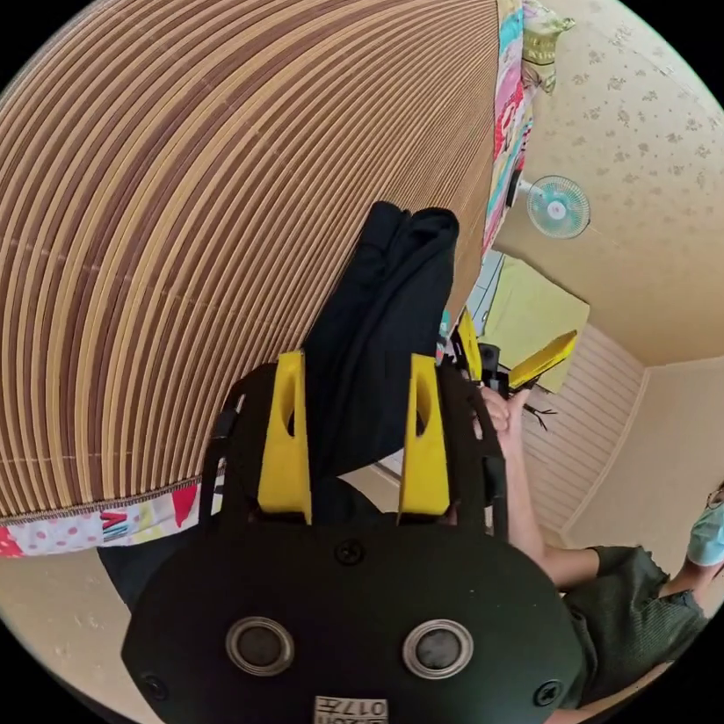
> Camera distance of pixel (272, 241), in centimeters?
About 14.1 centimeters.
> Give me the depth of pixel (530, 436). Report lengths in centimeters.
Looks like 194.5 centimeters.
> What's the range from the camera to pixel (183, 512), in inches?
It's about 6.6 inches away.
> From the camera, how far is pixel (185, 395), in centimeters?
I'd estimate 13.5 centimeters.
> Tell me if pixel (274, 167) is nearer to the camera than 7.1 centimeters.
No
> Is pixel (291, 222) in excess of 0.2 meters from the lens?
No
